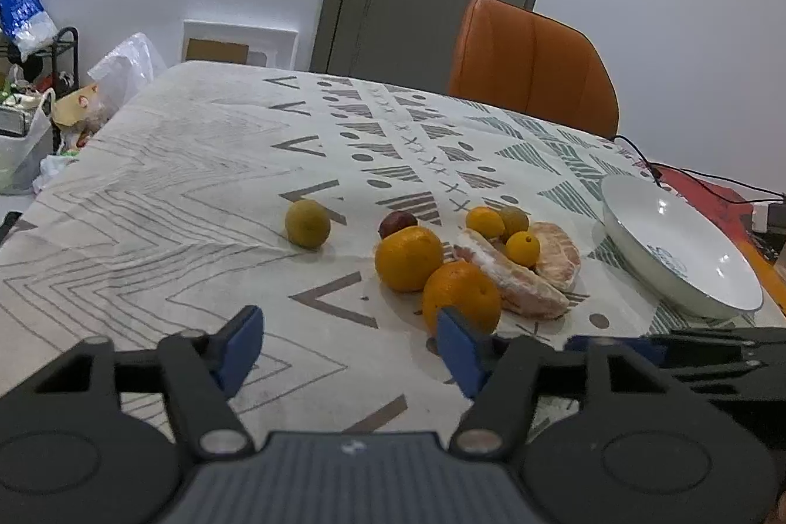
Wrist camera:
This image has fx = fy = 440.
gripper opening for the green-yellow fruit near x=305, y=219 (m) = 0.026
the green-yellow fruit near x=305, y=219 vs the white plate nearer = green-yellow fruit
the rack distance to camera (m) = 1.359
